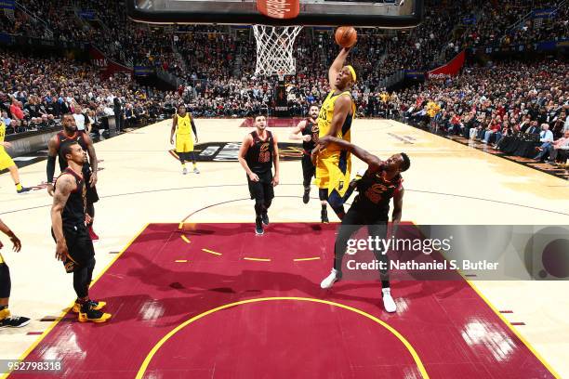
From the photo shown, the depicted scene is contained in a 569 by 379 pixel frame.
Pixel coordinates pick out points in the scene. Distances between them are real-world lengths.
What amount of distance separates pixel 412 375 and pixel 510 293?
2.19m

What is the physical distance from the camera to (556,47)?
23.9 meters

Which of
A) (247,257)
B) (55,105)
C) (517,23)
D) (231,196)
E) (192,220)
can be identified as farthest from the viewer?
(517,23)

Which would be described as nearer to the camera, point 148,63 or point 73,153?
point 73,153

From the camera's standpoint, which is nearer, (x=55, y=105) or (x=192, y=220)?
(x=192, y=220)

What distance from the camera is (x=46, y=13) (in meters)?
28.8

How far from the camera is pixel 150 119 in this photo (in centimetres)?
2638

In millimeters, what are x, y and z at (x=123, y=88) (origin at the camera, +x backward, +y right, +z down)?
(-27750, -10104, -6318)

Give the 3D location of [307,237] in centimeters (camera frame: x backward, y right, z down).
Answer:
(-672, 35, 73)

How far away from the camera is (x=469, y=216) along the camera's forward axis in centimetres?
771

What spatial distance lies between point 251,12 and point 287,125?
12.4m

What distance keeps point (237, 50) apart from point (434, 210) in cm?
3146

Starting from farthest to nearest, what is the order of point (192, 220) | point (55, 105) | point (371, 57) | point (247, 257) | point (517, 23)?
1. point (371, 57)
2. point (517, 23)
3. point (55, 105)
4. point (192, 220)
5. point (247, 257)

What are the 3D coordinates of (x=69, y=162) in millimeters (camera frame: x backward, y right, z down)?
(-4086, -1985, -253)

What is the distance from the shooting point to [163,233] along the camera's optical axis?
6.88 m

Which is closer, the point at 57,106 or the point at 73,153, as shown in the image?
the point at 73,153

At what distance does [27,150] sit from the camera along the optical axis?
1423cm

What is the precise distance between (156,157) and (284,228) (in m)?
7.98

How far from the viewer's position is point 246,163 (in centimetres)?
648

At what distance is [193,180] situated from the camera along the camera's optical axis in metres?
10.7

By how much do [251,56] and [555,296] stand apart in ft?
108

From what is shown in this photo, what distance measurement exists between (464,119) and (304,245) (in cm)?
1513

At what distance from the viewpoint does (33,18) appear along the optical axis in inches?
1050
